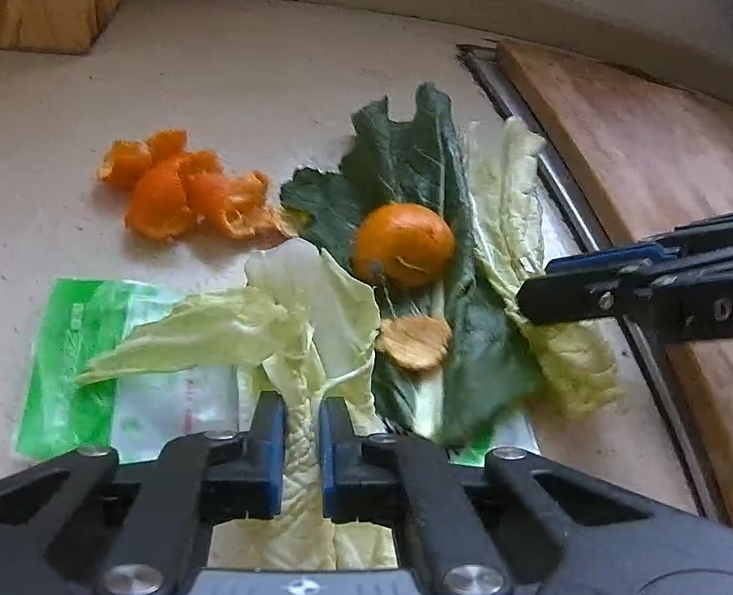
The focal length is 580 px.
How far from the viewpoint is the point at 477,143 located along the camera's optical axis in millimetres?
298

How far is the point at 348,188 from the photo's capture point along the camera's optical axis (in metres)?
0.255

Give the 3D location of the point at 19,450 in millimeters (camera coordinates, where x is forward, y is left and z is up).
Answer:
(144, 100, -47)

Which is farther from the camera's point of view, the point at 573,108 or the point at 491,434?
the point at 573,108

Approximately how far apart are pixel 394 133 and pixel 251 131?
71mm

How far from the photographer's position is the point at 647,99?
391mm

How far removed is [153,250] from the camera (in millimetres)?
215

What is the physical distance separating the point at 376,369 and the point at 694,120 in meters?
0.370

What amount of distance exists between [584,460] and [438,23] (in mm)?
347

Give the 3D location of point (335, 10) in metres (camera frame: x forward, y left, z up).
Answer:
(0.389, 0.019, 0.210)

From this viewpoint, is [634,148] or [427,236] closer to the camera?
[427,236]

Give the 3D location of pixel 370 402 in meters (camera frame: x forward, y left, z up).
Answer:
(0.175, -0.002, -0.032)

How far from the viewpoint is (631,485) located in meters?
0.205

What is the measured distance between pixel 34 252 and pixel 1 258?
14 mm

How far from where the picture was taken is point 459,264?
233mm

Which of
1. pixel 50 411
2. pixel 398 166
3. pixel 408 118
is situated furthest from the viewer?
pixel 408 118

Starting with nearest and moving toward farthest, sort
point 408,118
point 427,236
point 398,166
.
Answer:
point 427,236 < point 398,166 < point 408,118

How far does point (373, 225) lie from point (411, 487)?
0.146 metres

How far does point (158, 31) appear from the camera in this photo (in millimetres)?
318

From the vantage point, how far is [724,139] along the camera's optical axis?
0.401 metres

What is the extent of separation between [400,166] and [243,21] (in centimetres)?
17.8

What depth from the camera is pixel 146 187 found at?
20.7cm
